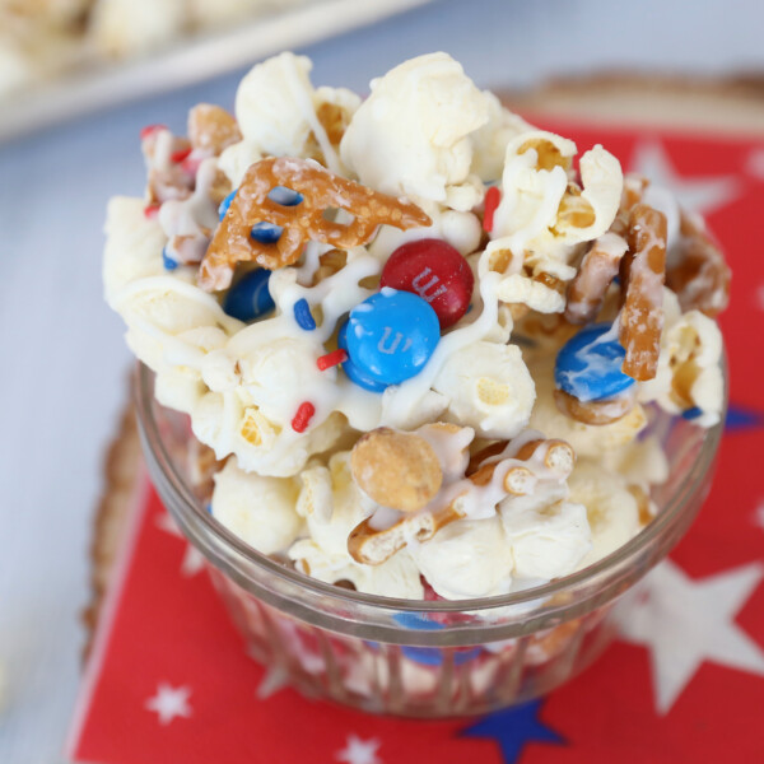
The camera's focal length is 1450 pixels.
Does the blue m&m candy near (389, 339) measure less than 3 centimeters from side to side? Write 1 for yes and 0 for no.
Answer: 1
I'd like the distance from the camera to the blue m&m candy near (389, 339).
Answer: 19.2 centimeters
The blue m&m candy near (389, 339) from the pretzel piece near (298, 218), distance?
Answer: 2.1 centimeters
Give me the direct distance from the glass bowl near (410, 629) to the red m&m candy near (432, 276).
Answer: 5.1 centimeters
